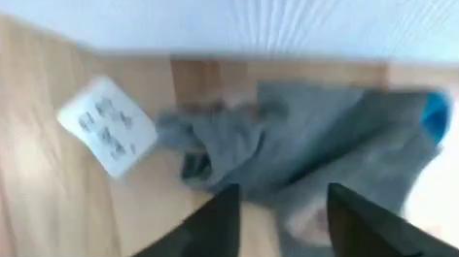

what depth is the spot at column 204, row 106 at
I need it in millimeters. 184 millimeters
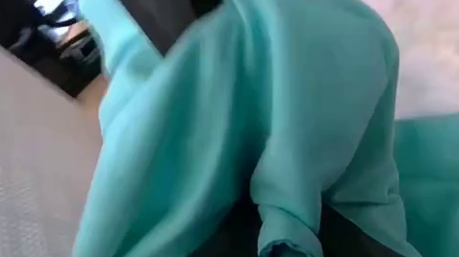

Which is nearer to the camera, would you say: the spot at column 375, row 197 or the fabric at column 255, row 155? The fabric at column 255, row 155
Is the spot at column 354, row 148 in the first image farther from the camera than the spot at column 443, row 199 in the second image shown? Yes
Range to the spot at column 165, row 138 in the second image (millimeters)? 82 millimeters
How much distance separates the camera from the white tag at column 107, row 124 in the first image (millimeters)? 177 millimeters
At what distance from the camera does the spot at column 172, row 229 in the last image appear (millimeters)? 81 millimeters
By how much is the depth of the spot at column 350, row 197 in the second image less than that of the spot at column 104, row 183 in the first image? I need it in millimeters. 75 millimeters
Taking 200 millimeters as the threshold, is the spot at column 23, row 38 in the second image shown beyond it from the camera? Yes
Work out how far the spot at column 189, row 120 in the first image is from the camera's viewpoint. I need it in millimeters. 150 millimeters
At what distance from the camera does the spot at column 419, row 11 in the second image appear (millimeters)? 231 millimeters
